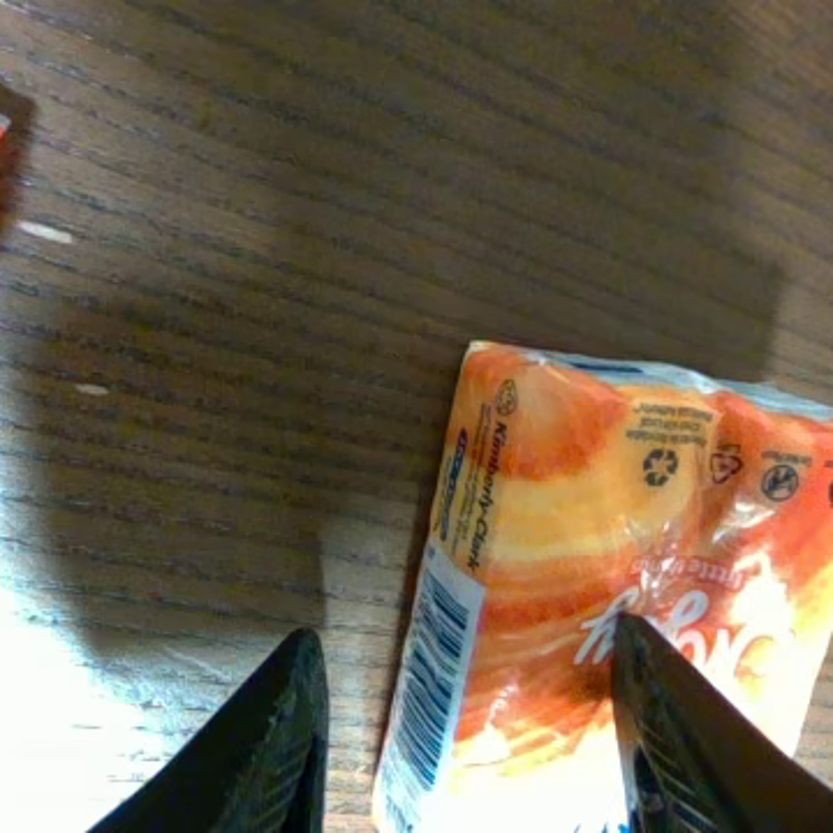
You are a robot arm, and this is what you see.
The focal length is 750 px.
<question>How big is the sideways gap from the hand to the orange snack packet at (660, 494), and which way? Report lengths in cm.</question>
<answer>Right: 2.5 centimeters.</answer>
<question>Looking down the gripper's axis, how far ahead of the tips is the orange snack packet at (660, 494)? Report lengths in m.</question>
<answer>0.006 meters.</answer>
